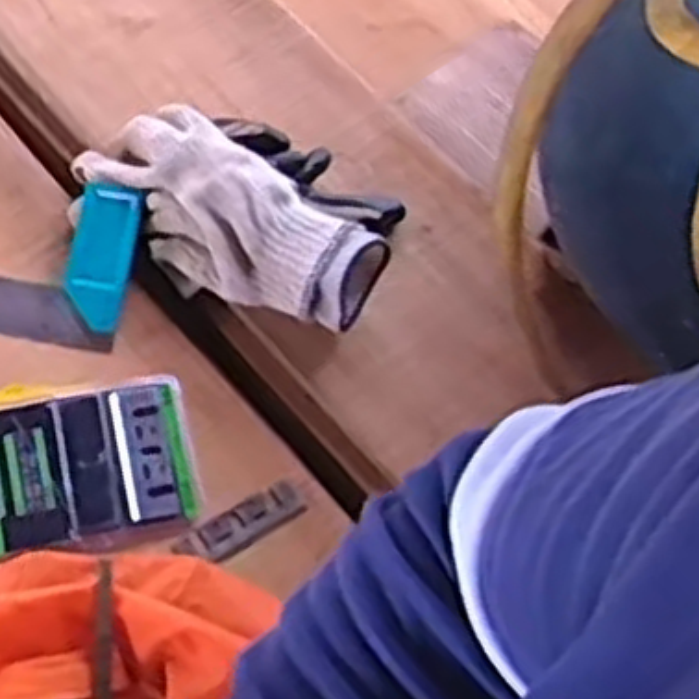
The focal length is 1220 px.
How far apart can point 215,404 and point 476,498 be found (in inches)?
15.02

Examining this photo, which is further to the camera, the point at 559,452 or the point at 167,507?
the point at 167,507

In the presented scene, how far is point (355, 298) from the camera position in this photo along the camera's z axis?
0.759 metres

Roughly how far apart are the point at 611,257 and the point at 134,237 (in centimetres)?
30.5

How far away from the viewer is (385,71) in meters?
0.916

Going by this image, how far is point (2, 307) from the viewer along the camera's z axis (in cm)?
78.5

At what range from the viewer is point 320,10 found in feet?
3.077

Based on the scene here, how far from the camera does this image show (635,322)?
70.9 cm

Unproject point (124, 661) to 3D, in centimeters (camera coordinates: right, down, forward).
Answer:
(-12.7, 17.6, 68.0)

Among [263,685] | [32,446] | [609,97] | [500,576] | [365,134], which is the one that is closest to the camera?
[500,576]

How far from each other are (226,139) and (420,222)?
0.478ft

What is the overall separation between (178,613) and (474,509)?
0.313 m

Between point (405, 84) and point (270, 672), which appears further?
point (405, 84)

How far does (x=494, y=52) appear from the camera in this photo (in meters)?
0.925

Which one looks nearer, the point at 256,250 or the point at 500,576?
the point at 500,576

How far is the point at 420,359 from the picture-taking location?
804mm

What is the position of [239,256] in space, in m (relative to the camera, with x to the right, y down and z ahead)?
(-0.070, -0.060, 0.772)

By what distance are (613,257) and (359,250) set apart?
15.3 centimetres

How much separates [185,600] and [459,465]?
12.06 inches

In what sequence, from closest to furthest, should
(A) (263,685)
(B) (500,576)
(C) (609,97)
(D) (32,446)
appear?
(B) (500,576) → (A) (263,685) → (C) (609,97) → (D) (32,446)

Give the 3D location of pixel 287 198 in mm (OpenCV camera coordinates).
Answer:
(-40, -96, 774)

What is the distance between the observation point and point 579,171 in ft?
2.225

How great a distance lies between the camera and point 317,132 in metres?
0.858
